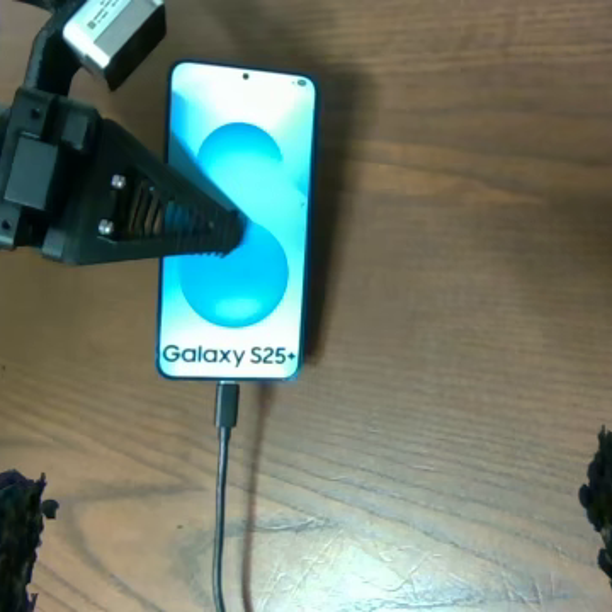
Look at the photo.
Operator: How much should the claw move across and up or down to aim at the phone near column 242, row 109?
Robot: Left by 2.7 cm, up by 4.4 cm.
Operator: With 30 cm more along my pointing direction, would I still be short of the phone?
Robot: No.
